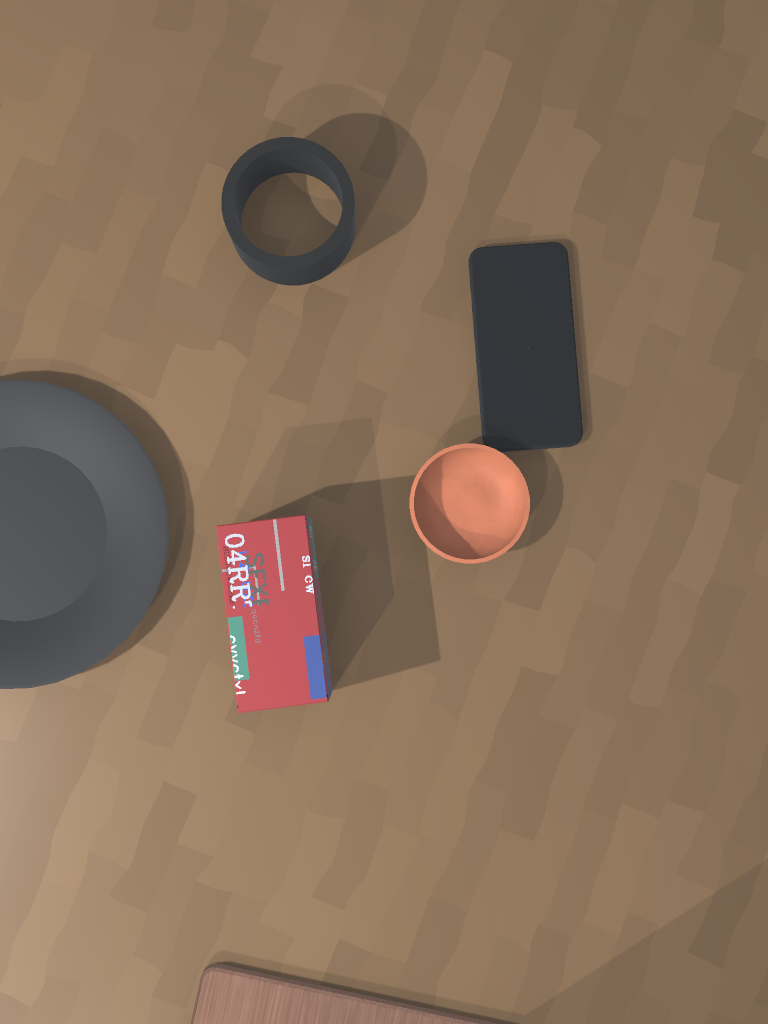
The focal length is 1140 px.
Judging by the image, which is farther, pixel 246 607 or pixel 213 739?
pixel 213 739

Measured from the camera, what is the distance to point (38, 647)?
81.4cm

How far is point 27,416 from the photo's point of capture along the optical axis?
32.37 inches

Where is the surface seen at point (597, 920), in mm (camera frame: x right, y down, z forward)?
(152, 292, 817)

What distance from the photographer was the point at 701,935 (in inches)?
32.18

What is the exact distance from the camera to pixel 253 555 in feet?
2.488

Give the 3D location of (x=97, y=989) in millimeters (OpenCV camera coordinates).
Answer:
(-203, 339, 813)

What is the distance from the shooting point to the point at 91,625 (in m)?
0.814

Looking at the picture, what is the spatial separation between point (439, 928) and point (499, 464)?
0.334m

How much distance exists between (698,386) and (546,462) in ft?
0.410

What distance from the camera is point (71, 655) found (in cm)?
81.1

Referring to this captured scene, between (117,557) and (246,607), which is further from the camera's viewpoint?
(117,557)

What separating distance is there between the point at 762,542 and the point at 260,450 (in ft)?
1.218

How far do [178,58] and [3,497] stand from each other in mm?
348

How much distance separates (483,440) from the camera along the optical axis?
82.8 cm

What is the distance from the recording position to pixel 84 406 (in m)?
0.818
